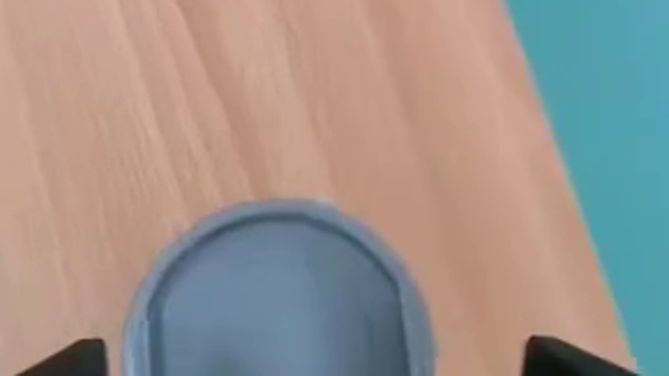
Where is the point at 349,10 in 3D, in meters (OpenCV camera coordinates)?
(0.004, -0.060, 0.264)

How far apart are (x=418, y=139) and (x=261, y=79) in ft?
0.184

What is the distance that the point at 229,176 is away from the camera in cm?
24.7

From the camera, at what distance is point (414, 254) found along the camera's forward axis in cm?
24.4

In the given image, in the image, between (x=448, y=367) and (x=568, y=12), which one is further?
(x=568, y=12)

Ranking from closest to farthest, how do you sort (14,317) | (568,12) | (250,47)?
(14,317), (250,47), (568,12)

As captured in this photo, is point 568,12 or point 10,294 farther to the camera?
point 568,12

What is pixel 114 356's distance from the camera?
229 millimetres

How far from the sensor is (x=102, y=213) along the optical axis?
0.241 metres

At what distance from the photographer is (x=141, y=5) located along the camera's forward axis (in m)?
0.260

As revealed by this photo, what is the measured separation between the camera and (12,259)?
0.771ft

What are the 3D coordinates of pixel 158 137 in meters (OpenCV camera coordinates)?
(-0.059, -0.017, 0.249)

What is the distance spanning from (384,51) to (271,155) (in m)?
0.052

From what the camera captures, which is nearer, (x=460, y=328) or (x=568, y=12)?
(x=460, y=328)

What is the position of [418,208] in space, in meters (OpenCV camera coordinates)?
(0.027, 0.007, 0.248)

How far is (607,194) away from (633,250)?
1.22 inches

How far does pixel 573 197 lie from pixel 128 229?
14.5cm

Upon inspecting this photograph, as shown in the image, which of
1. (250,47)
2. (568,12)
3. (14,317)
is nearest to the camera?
(14,317)

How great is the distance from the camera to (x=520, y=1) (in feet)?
1.402

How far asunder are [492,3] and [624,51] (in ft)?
0.612

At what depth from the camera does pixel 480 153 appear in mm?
254

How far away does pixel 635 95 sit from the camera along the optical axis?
418 millimetres

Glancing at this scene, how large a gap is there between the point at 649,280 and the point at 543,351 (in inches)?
12.53
